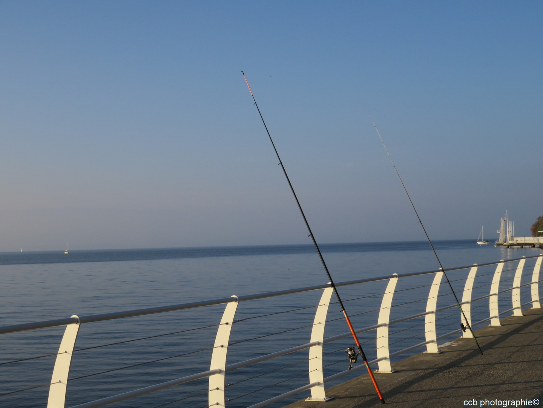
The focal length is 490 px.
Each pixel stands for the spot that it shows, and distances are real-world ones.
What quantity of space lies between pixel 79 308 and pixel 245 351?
49.0 ft

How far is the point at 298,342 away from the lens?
14.1 m

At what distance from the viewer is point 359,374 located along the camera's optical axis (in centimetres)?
1088

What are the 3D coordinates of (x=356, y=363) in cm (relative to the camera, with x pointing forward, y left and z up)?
(1124, -195, -364)

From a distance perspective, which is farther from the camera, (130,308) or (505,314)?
(130,308)

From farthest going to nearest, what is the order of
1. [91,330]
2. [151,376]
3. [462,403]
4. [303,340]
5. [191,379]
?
1. [91,330]
2. [303,340]
3. [151,376]
4. [462,403]
5. [191,379]

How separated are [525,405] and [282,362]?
913 centimetres

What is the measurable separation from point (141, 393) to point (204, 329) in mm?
14766

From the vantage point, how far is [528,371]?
509 centimetres

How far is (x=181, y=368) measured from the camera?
476 inches

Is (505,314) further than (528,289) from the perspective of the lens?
No

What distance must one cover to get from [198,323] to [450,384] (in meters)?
14.6

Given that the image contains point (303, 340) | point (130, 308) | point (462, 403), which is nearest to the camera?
point (462, 403)

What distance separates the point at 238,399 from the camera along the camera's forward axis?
9953mm

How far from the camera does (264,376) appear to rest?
11453 millimetres

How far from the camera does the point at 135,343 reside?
15281 millimetres

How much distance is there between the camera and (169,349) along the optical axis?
553 inches

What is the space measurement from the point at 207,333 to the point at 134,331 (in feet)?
10.3

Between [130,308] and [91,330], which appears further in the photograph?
[130,308]

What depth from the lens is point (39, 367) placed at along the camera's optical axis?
1306 centimetres

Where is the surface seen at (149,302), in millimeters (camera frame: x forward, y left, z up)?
(26328, 6555, -5242)

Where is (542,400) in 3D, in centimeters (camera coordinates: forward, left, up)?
(409, -225, -163)

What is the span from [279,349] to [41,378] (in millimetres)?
6008
